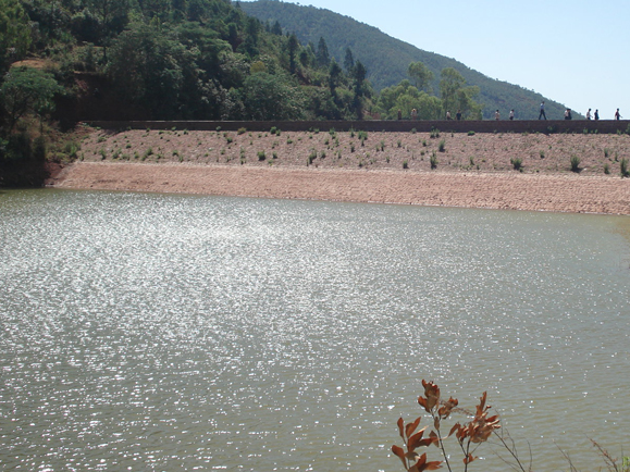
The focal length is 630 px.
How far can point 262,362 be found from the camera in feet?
36.9

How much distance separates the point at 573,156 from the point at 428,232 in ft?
65.0

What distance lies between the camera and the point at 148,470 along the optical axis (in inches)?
300

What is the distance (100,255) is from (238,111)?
4795cm

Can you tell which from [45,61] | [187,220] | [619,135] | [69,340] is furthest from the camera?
[45,61]

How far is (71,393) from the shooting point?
9.77 metres

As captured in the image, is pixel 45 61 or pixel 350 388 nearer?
pixel 350 388

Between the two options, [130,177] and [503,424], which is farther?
[130,177]

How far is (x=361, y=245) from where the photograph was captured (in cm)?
2386

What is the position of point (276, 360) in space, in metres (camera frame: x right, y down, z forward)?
(-0.69, 2.26, 11.39)

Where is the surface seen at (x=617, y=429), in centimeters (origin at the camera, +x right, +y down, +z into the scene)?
(433, 276, 894)

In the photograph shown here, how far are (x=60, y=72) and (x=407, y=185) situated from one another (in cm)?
3770

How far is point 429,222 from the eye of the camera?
30.5 m

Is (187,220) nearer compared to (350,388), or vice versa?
(350,388)

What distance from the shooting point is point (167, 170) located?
45.6 m

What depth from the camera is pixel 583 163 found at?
41548 millimetres

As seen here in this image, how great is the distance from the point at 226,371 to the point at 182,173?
3560cm

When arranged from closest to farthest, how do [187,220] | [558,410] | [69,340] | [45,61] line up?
[558,410] → [69,340] → [187,220] → [45,61]

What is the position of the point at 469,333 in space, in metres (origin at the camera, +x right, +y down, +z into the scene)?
(3.25, 2.05, 13.17)

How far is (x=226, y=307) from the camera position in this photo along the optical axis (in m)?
14.9

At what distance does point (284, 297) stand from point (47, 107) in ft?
140

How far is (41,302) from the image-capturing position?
1480 cm

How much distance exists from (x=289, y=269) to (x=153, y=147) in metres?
34.9
